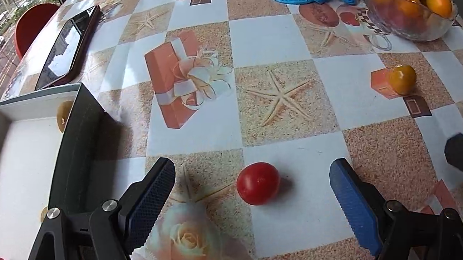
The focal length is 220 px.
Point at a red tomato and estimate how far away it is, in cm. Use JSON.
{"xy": [258, 180], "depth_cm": 10.2}
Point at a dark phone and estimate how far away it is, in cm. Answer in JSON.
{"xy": [63, 63], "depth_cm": 18.9}
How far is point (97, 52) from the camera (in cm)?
20.5
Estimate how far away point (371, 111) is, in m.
0.141
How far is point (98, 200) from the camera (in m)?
0.112
